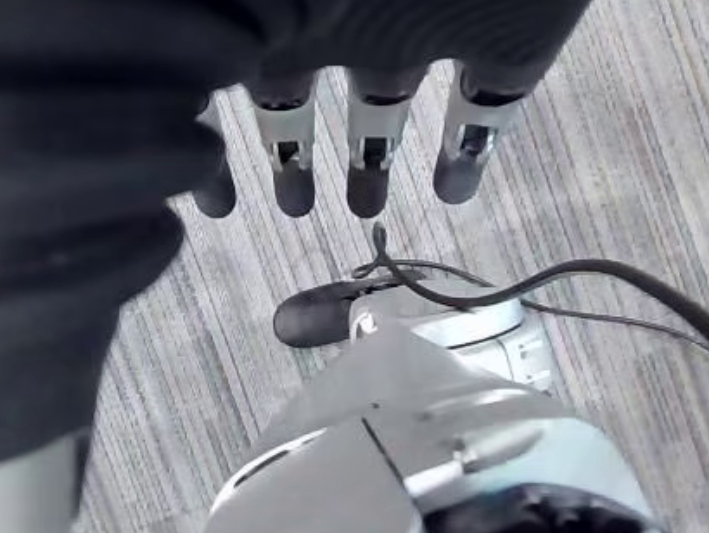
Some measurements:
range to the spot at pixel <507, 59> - 10.0 centimeters
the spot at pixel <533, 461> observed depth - 11.6 centimeters
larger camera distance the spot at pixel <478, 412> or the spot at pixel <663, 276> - The spot at pixel <663, 276>
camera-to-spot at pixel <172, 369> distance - 60.7 centimeters
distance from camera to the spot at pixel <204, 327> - 60.3 centimeters
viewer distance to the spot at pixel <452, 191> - 17.9 centimeters
